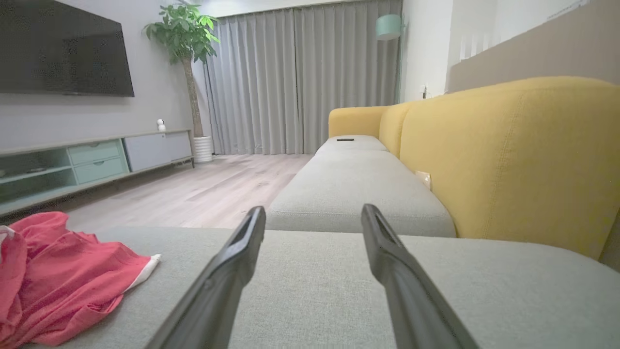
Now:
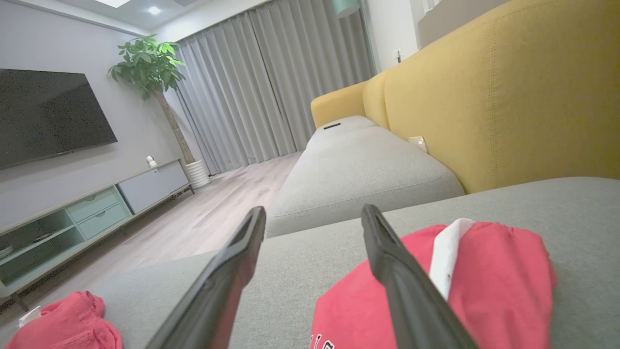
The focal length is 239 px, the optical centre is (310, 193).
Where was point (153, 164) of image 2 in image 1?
[162, 128]
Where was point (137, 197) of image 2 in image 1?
[138, 156]
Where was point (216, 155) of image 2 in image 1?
[225, 136]
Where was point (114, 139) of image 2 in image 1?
[131, 94]
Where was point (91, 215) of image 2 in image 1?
[90, 161]
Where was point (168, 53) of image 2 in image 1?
[207, 26]
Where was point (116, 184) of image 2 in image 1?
[122, 138]
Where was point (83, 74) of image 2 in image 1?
[119, 24]
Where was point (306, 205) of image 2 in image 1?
[309, 208]
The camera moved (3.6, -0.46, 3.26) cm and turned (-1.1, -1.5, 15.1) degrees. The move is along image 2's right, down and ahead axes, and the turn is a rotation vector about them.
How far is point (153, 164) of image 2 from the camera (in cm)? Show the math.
Same point in image 1: (162, 128)
Lens distortion: small
Corrected for the turn = (162, 128) rotated by (1.1, 1.5, -15.1) degrees = (158, 164)
Shift in x = 158 - 153 = 5 px, too small to triangulate
Depth by eye: about 295.3 cm
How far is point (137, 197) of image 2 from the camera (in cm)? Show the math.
Same point in image 1: (138, 156)
Lens distortion: small
Corrected for the turn = (138, 156) rotated by (1.1, 1.5, -15.1) degrees = (143, 197)
Shift in x = 143 - 137 = 6 px, too small to triangulate
Depth by eye: about 226.2 cm
